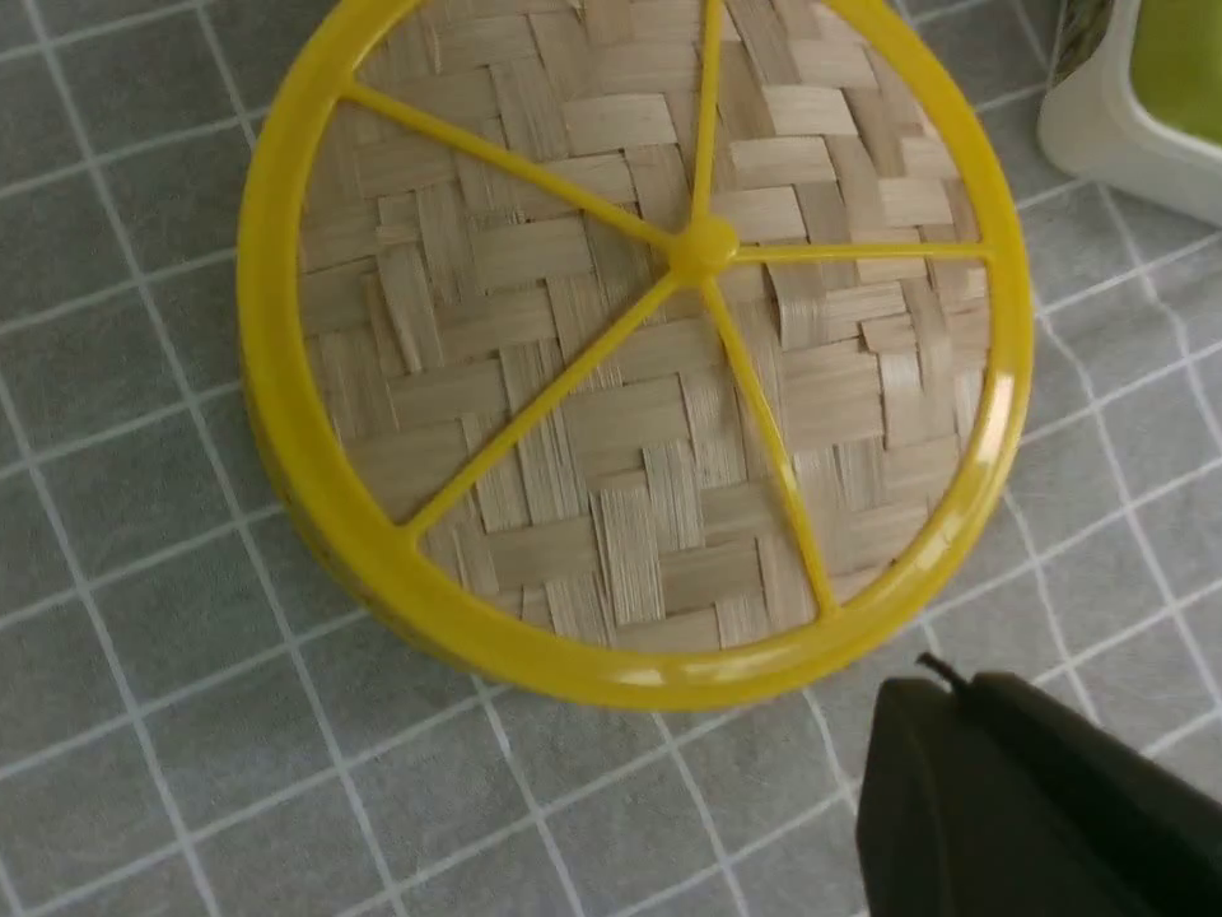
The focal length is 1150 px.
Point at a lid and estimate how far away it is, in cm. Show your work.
Pixel: (662, 399)
Edge pixels: (245, 351), (1029, 351)
Span in the image = 1029 - 245 = 784 px
Physical span ≈ 21.1 cm
Distance from the camera = focal length * physical span / span in the image = 1150 * 21.1 / 784 = 31.0 cm
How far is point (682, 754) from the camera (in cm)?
36.9
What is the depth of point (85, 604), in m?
0.341
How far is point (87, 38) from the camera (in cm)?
36.2
